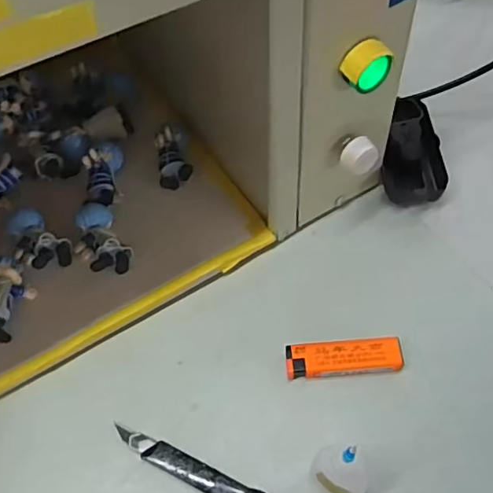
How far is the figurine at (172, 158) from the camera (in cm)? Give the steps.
Opposite edges: (170, 125), (176, 190)
True size ≈ 5.4 cm
Size in pixels = √((176 − 170)² + (190 − 125)²) = 65 px
Focal length ≈ 520 px
Distance from the camera = focal length × true size / size in pixels = 520 × 5.4 / 65 = 43.2 cm
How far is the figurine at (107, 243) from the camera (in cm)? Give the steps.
Opposite edges: (84, 203), (121, 275)
True size ≈ 6.2 cm
Size in pixels = √((121 − 84)² + (275 − 203)²) = 81 px
Distance from the camera = focal length × true size / size in pixels = 520 × 6.2 / 81 = 39.8 cm
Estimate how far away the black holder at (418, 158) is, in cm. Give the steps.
Opposite edges: (398, 98), (423, 204)
True size ≈ 9.4 cm
Size in pixels = √((423 − 398)² + (204 − 98)²) = 109 px
Distance from the camera = focal length × true size / size in pixels = 520 × 9.4 / 109 = 44.8 cm
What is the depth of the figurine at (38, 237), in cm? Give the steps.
Opposite edges: (13, 214), (69, 265)
True size ≈ 5.8 cm
Size in pixels = √((69 − 13)² + (265 − 214)²) = 76 px
Distance from the camera = focal length × true size / size in pixels = 520 × 5.8 / 76 = 39.7 cm
